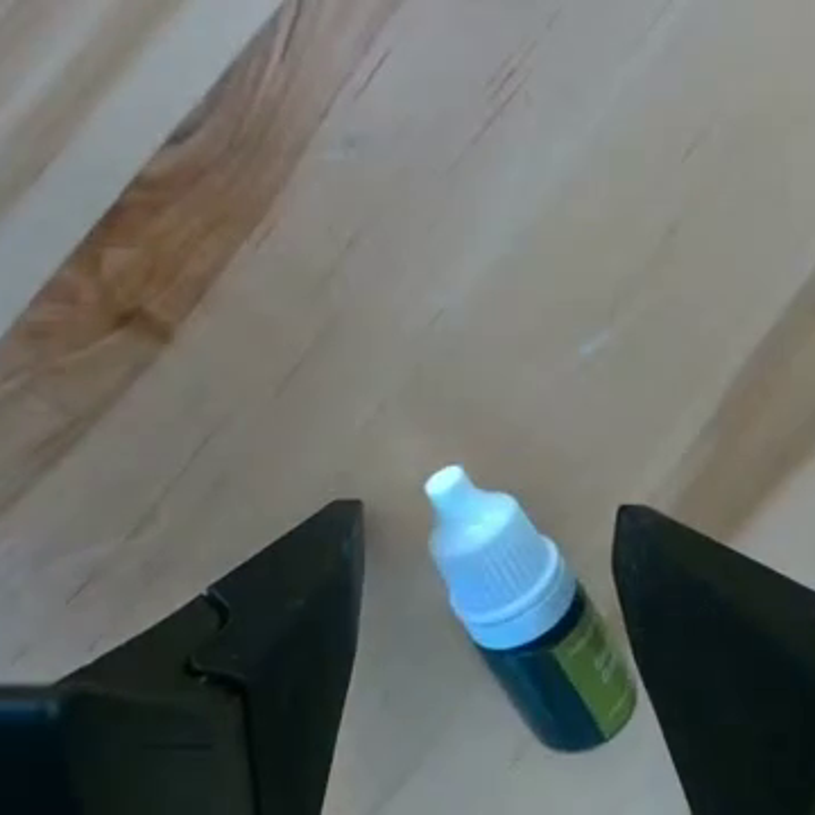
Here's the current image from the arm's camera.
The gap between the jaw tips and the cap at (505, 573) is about 0.5 in.
